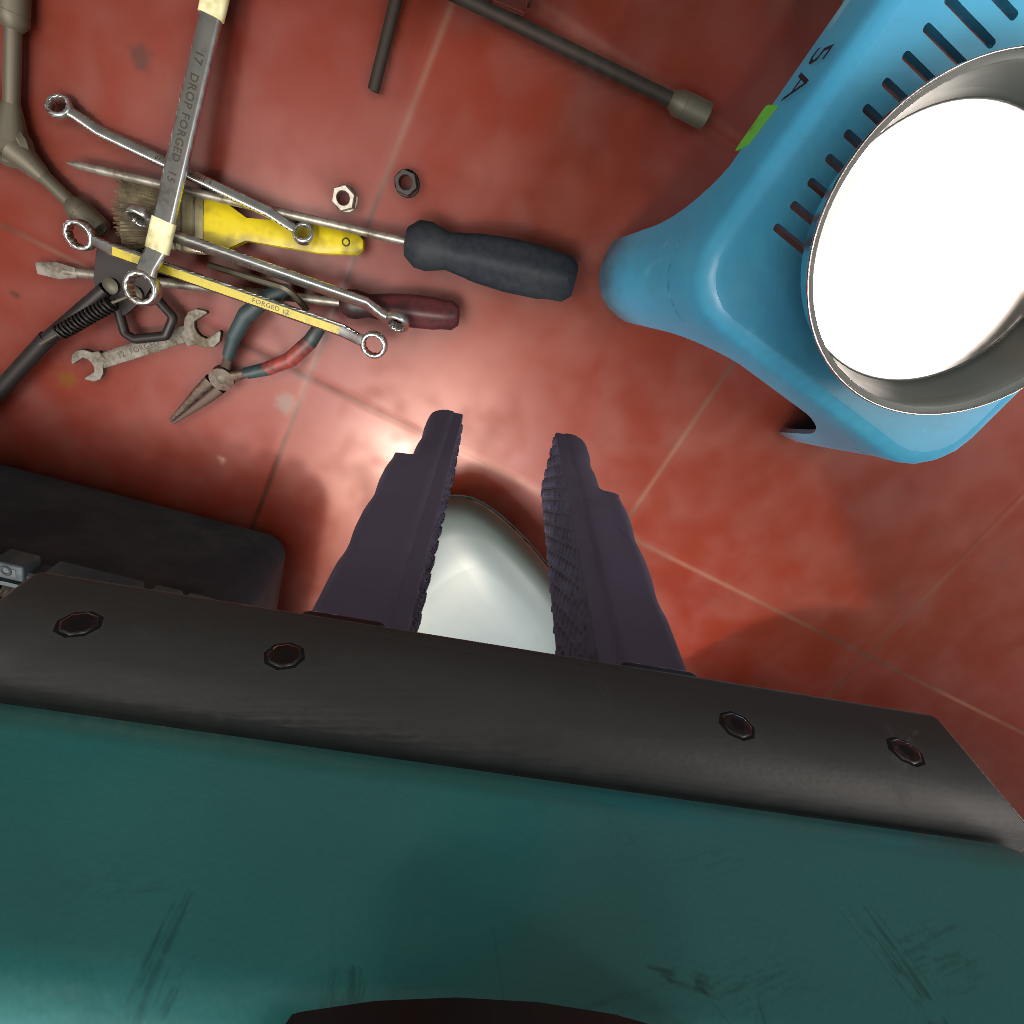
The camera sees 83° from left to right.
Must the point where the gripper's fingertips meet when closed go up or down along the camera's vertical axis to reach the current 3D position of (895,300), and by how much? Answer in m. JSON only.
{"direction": "up", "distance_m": 0.088}

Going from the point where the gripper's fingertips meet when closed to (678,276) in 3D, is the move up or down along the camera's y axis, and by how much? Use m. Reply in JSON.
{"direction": "up", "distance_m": 0.112}

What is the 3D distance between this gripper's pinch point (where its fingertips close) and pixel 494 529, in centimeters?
25.7

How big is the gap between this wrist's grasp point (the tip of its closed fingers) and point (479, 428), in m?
0.289

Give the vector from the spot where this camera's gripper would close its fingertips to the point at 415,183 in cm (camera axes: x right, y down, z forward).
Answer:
(-6.5, -21.2, 20.0)

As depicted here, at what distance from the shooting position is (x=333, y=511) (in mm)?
523

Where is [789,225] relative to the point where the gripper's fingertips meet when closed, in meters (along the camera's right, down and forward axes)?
(0.144, -0.124, 0.084)

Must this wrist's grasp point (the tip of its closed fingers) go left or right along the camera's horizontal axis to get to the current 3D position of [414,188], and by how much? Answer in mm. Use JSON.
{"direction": "left", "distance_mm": 66}

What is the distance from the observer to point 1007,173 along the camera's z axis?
271mm

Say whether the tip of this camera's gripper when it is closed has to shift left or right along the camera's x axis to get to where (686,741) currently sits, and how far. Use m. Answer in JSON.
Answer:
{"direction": "right", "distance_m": 0.025}

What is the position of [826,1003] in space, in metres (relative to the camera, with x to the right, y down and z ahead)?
(0.026, 0.041, 0.048)

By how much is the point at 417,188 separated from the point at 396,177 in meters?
0.016

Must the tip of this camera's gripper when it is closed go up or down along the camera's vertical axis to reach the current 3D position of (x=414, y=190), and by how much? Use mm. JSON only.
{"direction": "up", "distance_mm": 209}

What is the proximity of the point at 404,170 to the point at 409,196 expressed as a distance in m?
0.017

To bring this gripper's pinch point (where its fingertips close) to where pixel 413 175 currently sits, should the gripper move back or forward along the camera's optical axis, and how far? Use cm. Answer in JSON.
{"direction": "forward", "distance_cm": 19.8}

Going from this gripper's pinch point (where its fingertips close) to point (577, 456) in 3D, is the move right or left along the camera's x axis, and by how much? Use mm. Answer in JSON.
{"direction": "right", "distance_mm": 24}

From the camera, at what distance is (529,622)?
0.480 metres

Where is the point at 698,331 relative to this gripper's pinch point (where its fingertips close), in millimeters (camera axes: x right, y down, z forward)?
(116, -88, 139)

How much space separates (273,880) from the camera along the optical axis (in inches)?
1.87

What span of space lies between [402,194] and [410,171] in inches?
0.63
